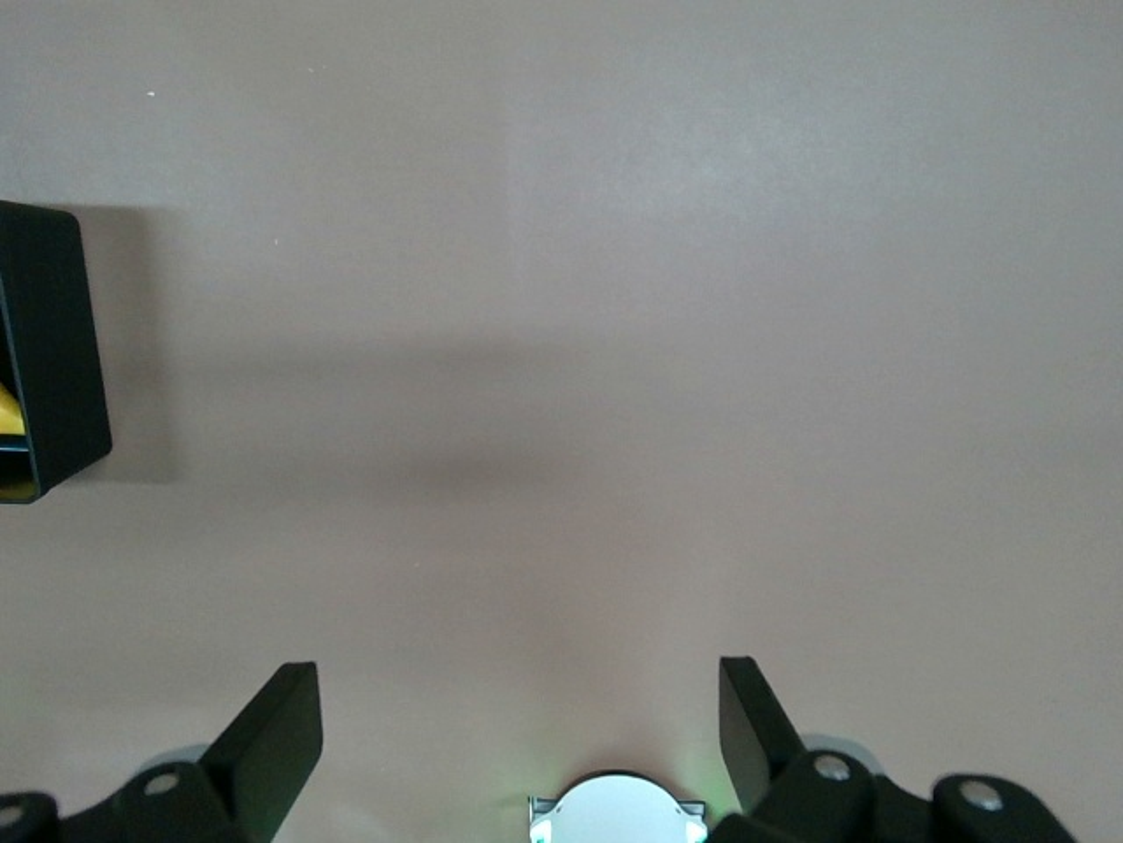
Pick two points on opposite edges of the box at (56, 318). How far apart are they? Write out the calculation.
Physical span: about 23.1 cm
Edges: (56, 209), (56, 485)
Apparent span = 485 - 209 = 276 px
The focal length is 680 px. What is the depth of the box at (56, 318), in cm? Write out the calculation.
Distance = focal length * physical span / apparent span = 680 * 23.1 / 276 = 56.9 cm
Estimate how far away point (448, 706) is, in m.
0.705
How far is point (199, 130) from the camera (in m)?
0.566
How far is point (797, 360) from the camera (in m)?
0.591
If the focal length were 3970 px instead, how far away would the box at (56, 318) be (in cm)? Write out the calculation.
Distance = focal length * physical span / apparent span = 3970 * 23.1 / 276 = 332.3 cm
